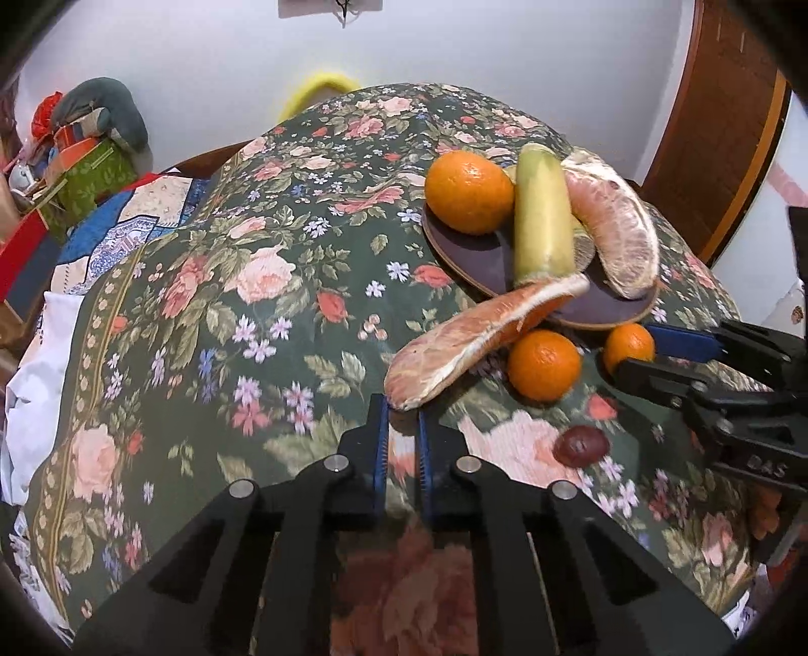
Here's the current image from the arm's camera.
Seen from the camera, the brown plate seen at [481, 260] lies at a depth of 19.9 centimetres.
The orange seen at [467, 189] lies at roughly 17.8 centimetres from the camera.
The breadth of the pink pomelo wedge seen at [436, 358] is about 1.9 centimetres.
